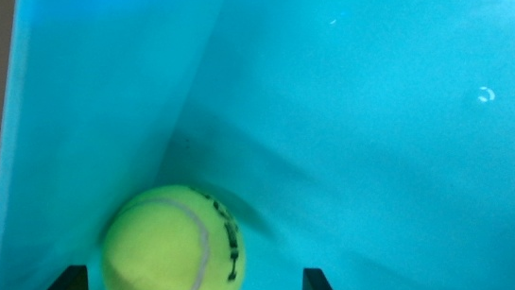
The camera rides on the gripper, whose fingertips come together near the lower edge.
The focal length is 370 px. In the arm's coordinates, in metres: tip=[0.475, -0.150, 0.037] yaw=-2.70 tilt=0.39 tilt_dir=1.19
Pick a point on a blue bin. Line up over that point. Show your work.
Blue bin: pixel (316, 70)
Spot straight below the gripper: (198, 276)
Error right in the picture ≈ 0.042 m
Error up in the picture ≈ 0.087 m
Picture right, in the arm's axes = (cos(yaw), sin(yaw)) = (cos(-2.70), sin(-2.70)) = (-0.904, -0.427)
Picture up, in the arm's axes = (-sin(yaw), cos(yaw)) = (0.427, -0.904)
Move = error right * picture right + error up * picture up = 0.042 * (-0.904, -0.427) + 0.087 * (0.427, -0.904) = (-0.001, -0.097) m
New position = tip + move = (0.475, -0.150) + (-0.001, -0.097) = (0.474, -0.247) m
Distance to move = sqrt((-0.001)^2 + (-0.097)^2) = 0.097 m
Lined up before moving (within 0.02 m)? 0.097 >= 0.02, so no
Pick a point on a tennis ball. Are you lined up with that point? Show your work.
Tennis ball: pixel (173, 247)
Spot straight below the gripper: (198, 276)
Error right in the picture ≈ -0.006 m
Error up in the picture ≈ 0.023 m
Picture right, in the arm's axes = (cos(yaw), sin(yaw)) = (cos(-2.70), sin(-2.70)) = (-0.904, -0.427)
Picture up, in the arm's axes = (-sin(yaw), cos(yaw)) = (0.427, -0.904)
Move = error right * picture right + error up * picture up = -0.006 * (-0.904, -0.427) + 0.023 * (0.427, -0.904) = (0.015, -0.018) m
New position = tip + move = (0.475, -0.150) + (0.015, -0.018) = (0.490, -0.168) m
Distance to move = sqrt(0.015^2 + (-0.018)^2) = 0.023 m
Lined up (within 0.02 m)? 0.023 >= 0.02, so no
